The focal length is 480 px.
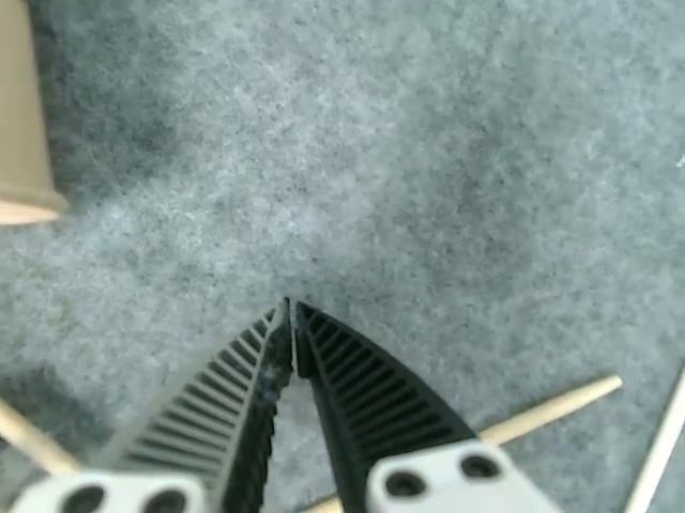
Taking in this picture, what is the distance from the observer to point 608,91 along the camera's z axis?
5.68 inches

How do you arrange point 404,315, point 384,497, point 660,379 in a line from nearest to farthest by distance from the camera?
point 384,497, point 404,315, point 660,379

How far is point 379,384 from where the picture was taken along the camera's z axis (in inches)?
3.72

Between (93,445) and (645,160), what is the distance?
18.1 centimetres

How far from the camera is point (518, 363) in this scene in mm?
153

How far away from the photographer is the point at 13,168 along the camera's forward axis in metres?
0.078

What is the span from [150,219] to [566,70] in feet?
0.405

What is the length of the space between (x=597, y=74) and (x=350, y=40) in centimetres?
7.5

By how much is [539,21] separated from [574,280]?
7.7 cm

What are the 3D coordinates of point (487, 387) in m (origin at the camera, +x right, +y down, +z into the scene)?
(0.045, 0.041, 0.152)

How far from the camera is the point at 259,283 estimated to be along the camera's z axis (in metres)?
0.131

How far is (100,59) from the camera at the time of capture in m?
0.115

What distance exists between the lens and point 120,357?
0.126 metres

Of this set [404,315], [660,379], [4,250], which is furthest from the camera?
[660,379]

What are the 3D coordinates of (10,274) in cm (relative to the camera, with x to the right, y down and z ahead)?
(-8.1, 0.4, 11.8)

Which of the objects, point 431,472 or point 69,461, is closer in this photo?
point 431,472

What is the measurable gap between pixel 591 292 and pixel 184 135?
13.0 centimetres

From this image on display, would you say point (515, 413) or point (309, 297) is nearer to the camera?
point (309, 297)

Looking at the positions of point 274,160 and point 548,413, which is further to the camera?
point 548,413

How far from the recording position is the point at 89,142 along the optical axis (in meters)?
0.117

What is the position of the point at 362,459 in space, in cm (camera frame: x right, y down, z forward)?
(0.3, 3.2, 7.7)

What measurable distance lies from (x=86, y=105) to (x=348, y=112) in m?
0.064

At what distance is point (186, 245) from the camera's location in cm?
12.6
